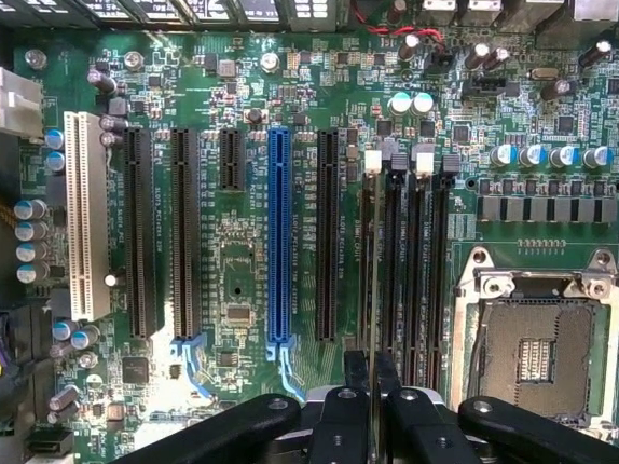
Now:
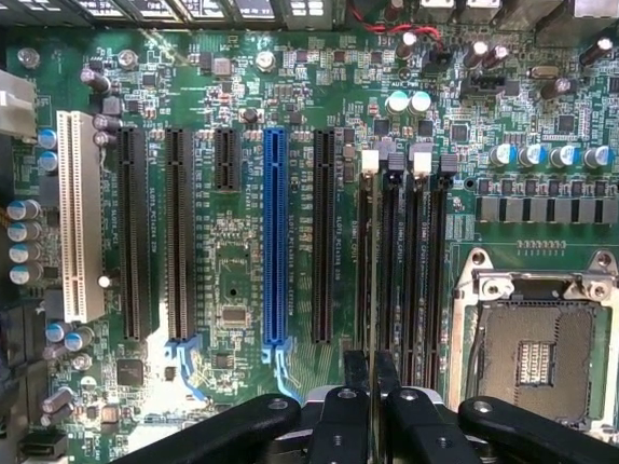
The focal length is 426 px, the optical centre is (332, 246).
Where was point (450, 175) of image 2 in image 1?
[452, 175]
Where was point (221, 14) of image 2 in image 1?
[226, 16]
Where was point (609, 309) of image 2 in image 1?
[608, 306]
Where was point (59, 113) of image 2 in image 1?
[66, 114]
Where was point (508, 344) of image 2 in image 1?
[509, 342]
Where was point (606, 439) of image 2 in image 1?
[605, 435]
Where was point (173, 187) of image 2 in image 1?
[178, 186]
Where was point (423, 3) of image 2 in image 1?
[425, 6]
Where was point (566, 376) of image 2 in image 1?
[566, 372]
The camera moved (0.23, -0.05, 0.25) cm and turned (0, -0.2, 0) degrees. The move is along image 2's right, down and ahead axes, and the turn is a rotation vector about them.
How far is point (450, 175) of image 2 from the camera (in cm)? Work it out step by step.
Match in image 1: (452, 175)
Lens distortion: small
Without the rotation = (452, 175) rotated by (0, 0.2, 0) degrees = (454, 175)
Parallax in x = 454 - 450 = 4 px, too small to triangulate
Depth by eye ≈ 16.6 cm
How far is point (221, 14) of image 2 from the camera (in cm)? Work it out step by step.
Match in image 1: (226, 16)
Lens distortion: small
Without the rotation = (226, 16) rotated by (0, 0.2, 0) degrees = (228, 16)
Parallax in x = 228 - 221 = 7 px, too small to triangulate
Depth by eye ≈ 17.3 cm
